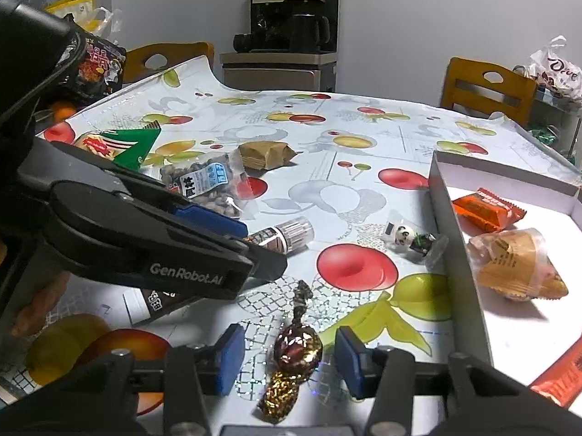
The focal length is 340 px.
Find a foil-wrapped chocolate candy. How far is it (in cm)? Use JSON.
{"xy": [298, 346], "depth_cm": 13.3}
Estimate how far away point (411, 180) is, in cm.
34.8
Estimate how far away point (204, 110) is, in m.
0.614
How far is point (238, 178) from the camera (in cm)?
29.6
